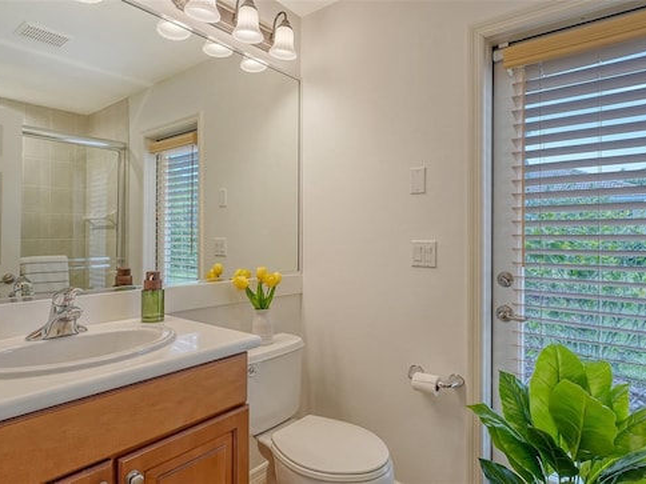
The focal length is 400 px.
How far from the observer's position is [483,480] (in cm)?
150

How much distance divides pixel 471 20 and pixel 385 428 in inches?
67.9

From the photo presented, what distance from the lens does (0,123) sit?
119cm

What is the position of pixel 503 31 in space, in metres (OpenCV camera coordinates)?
(0.67, -0.78, 1.44)

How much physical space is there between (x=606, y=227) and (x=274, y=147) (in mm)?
1449

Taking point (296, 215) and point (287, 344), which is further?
point (296, 215)

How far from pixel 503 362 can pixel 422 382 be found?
33 cm

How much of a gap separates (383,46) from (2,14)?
1321 mm

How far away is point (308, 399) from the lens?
205 cm

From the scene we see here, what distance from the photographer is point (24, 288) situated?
1231 millimetres

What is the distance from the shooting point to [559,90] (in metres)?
1.40

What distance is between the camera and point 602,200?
1314 mm

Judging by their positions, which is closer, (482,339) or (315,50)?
(482,339)

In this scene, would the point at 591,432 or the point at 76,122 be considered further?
the point at 76,122

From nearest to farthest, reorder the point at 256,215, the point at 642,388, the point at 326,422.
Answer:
the point at 642,388 < the point at 326,422 < the point at 256,215

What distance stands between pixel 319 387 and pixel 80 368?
1303mm

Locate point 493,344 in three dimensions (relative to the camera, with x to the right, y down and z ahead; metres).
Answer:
(0.68, 0.41, 1.55)

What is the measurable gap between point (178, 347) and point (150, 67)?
1.07 meters

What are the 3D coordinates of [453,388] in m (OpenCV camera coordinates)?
(0.51, 0.58, 1.54)

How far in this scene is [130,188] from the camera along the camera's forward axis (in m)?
1.47

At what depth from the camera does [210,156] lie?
1761 mm

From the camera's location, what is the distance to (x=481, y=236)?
1.49 metres

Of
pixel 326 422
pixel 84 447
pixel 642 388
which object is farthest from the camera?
pixel 326 422
